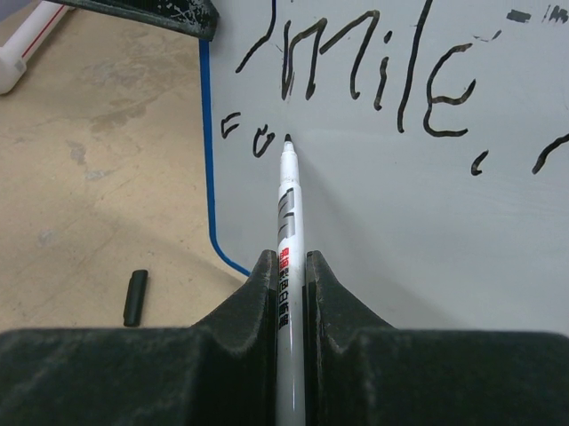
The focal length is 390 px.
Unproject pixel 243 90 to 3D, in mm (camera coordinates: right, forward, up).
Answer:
(-20, 185, 58)

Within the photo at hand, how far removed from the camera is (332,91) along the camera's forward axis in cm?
15.9

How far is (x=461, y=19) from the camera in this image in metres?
0.121

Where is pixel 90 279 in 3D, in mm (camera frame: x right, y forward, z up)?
(-152, 305, -52)

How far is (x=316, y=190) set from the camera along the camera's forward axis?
19.1cm

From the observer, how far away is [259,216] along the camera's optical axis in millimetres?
228

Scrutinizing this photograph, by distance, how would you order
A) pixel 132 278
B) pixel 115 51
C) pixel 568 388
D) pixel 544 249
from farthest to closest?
pixel 115 51, pixel 132 278, pixel 544 249, pixel 568 388

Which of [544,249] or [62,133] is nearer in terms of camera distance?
[544,249]

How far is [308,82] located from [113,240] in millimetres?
233

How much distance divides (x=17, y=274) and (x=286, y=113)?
0.273m

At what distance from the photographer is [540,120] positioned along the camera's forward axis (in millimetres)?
123

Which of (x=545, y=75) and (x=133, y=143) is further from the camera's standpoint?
(x=133, y=143)

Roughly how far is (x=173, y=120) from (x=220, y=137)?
0.203 metres

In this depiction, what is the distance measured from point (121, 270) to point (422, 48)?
268 mm

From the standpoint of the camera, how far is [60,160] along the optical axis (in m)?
0.378

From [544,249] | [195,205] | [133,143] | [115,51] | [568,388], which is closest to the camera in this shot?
[568,388]

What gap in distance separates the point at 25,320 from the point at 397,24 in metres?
0.319

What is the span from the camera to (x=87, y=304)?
29.4 centimetres

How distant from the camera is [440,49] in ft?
0.423

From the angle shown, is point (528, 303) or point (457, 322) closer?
point (528, 303)

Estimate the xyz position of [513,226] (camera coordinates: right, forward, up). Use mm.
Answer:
(89, 146, -5)

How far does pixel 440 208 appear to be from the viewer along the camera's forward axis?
0.521 feet

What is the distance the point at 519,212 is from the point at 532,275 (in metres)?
0.030
